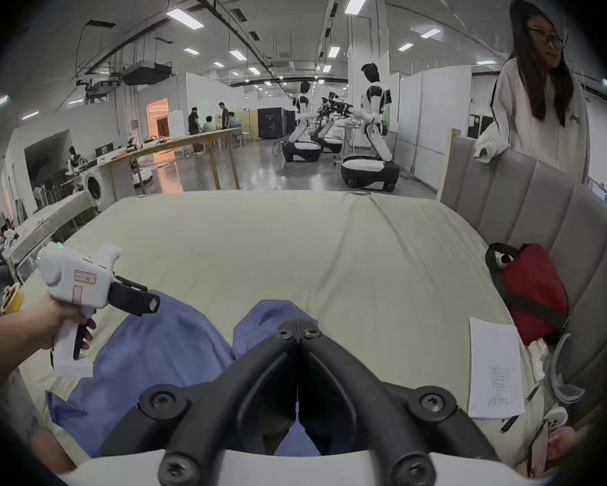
- The spot at pixel 405,128 vs the spot at pixel 163,332: is the first one farther from the camera? Reply YES or NO.
- YES
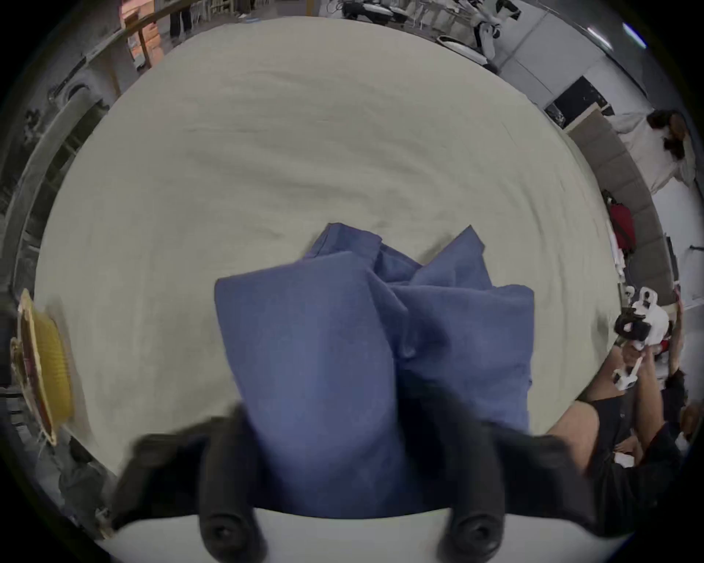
- The spot at pixel 256,109 vs the spot at pixel 255,256: is the first one farther from the camera? Reply YES or NO.
- YES
